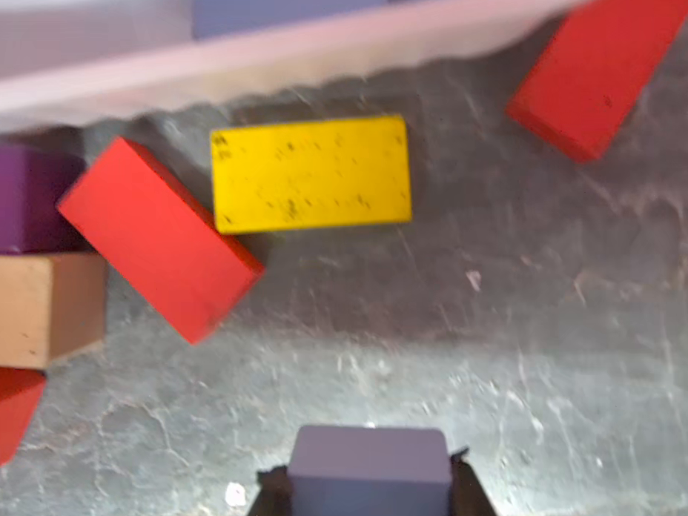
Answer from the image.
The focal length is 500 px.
Along the camera's viewing axis, the red block at (139, 216) is 15.4 cm out.
For the red block at (139, 216), the width is 3.1 cm.
The longest visible dimension of the red block at (139, 216) is 6.0 cm.
